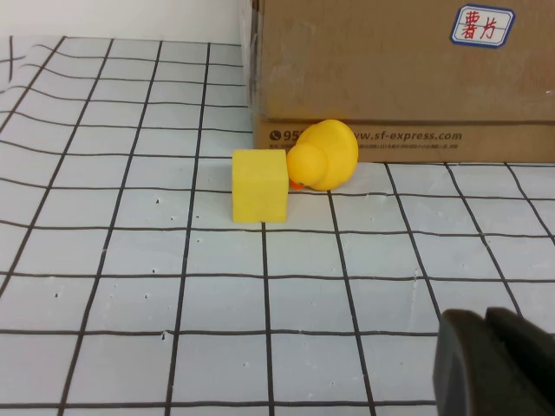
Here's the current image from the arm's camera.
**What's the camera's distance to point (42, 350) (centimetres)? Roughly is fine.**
Point (42, 350) sits about 28 cm away.

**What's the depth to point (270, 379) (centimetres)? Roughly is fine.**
Point (270, 379) sits about 27 cm away.

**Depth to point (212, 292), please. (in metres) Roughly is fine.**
Close to 0.31 m.

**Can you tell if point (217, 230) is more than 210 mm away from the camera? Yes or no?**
Yes

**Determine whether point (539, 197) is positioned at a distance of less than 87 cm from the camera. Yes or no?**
Yes

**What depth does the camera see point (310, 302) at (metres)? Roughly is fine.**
Its depth is about 0.31 m.

